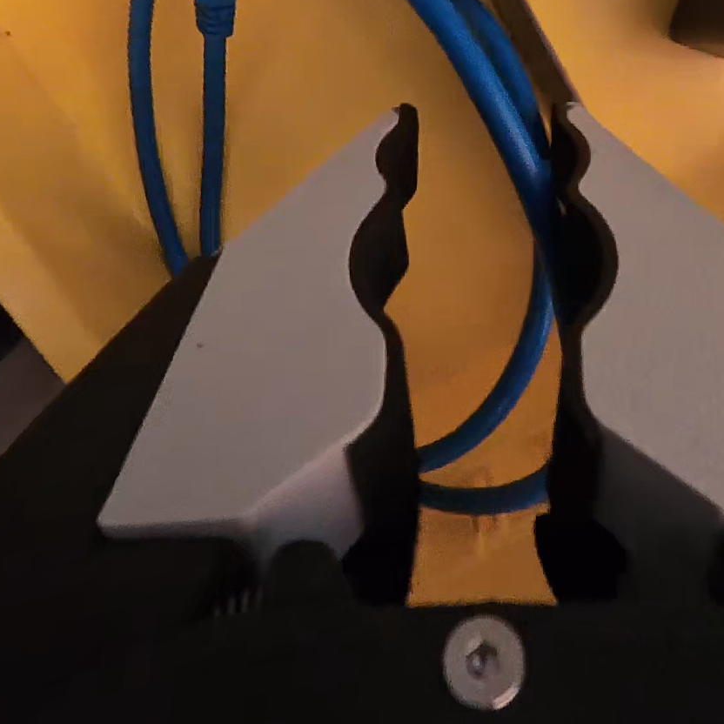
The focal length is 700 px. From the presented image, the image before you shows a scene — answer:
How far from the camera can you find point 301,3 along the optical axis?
20.3cm

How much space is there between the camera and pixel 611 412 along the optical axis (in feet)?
0.241

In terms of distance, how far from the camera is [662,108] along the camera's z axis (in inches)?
8.05

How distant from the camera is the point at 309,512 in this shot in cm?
7.6

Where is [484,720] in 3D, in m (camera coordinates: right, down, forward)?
(0.009, 0.023, 0.055)

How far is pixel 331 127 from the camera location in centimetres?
21.9

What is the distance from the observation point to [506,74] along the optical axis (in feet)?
0.429

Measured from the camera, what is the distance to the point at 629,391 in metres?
0.075

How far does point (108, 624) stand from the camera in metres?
0.069

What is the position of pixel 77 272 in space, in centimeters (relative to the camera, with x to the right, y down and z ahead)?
(-7.4, -2.8, 20.6)

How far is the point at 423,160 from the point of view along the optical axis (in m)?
0.221
